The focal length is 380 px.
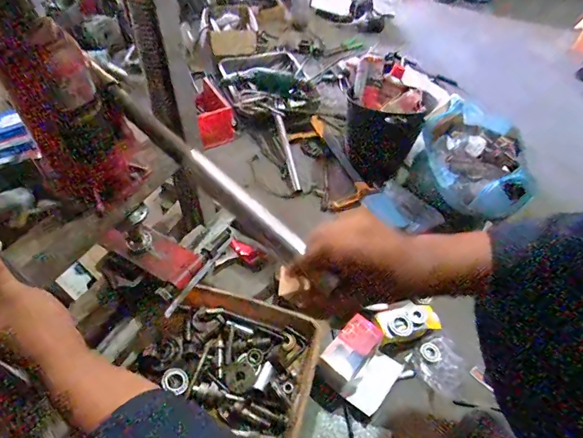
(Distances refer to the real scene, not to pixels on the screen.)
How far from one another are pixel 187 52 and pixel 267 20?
1.839 feet

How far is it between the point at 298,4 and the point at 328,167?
108.9 centimetres

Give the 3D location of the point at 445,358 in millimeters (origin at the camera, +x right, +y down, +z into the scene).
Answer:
(302, 273, 734)

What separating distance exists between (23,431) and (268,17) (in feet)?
6.060

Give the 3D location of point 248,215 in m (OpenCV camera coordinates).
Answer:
(-0.039, -0.003, 0.343)

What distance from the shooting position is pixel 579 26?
5.596 feet

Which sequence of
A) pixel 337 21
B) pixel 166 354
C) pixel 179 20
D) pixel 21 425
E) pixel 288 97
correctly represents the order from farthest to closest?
pixel 337 21 → pixel 179 20 → pixel 288 97 → pixel 166 354 → pixel 21 425

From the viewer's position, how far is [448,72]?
2354mm

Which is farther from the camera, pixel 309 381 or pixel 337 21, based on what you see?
pixel 337 21

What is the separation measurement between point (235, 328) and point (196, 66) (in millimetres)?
1149

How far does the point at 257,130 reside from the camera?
1.239m

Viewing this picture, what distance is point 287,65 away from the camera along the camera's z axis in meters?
1.428

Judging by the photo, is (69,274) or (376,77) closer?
(69,274)

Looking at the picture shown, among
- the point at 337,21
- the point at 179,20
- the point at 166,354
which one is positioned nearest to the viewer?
the point at 166,354

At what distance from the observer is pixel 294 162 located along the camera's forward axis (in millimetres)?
1106

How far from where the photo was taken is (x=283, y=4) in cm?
180.2

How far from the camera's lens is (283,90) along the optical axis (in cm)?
128.1

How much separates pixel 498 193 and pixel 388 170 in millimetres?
299

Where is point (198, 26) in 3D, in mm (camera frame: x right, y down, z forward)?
(-363, -754, 1470)

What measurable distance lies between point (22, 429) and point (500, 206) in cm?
93.4

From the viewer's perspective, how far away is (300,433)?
654mm

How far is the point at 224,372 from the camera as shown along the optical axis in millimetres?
705
